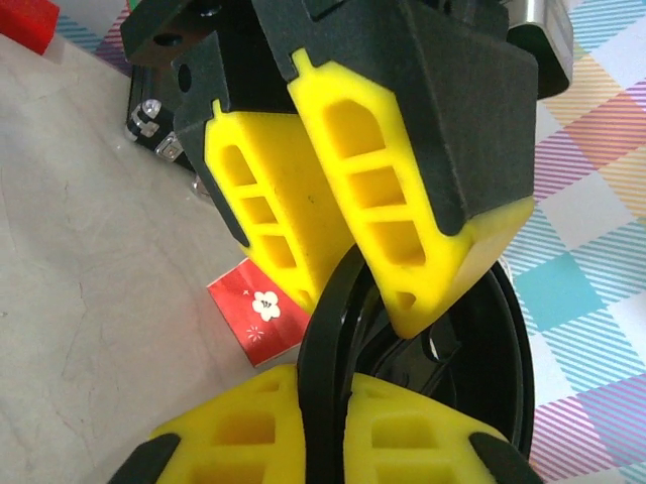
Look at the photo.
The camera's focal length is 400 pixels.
Does the black lid near (495, 353) lie farther from the camera than the red paper bag near (257, 313)? Answer yes or no.
Answer: No
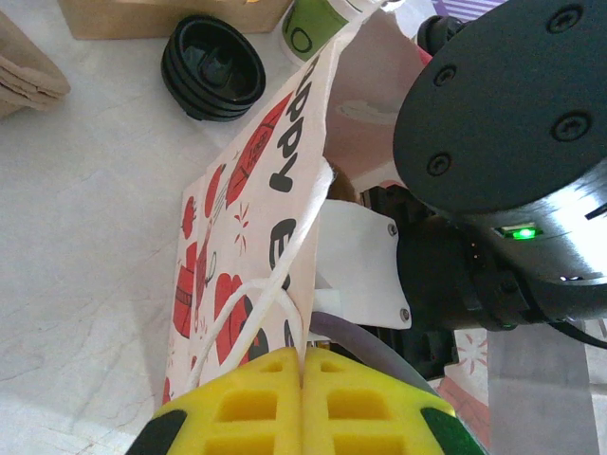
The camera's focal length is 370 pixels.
Does the surface at (220, 27) lie farther from the camera than the surface at (522, 176)? Answer yes or no.
Answer: Yes
